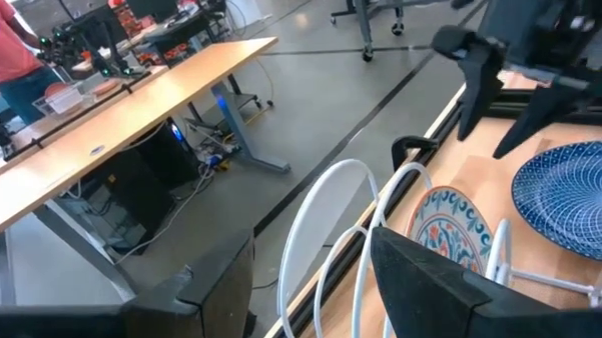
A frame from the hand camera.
Query: How far left or right should I steer the arm to line up with the floral plate at pixel (447, 224)? [centimetres]
Result: Lining my fingers up with the floral plate at pixel (447, 224) takes a sideways move of 13.8 centimeters right.
Query: Let me know the depth of the floral plate at pixel (447, 224). [centimetres]
Result: The camera sees the floral plate at pixel (447, 224) at a depth of 29.6 centimeters.
